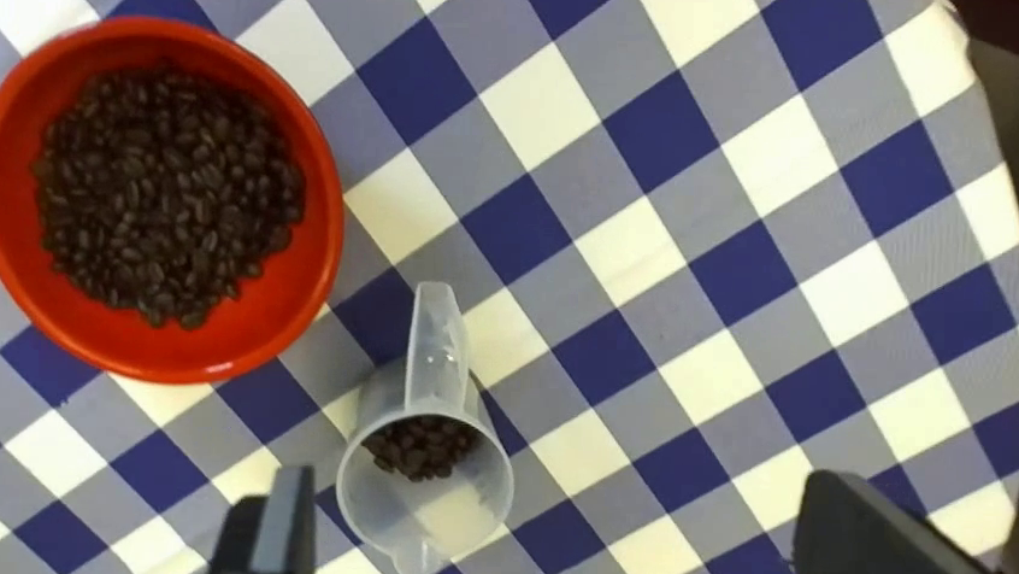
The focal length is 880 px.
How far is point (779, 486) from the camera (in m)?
0.506
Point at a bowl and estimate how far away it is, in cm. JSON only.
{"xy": [254, 327], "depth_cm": 43.4}
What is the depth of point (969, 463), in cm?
49.7
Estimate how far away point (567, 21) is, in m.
0.400
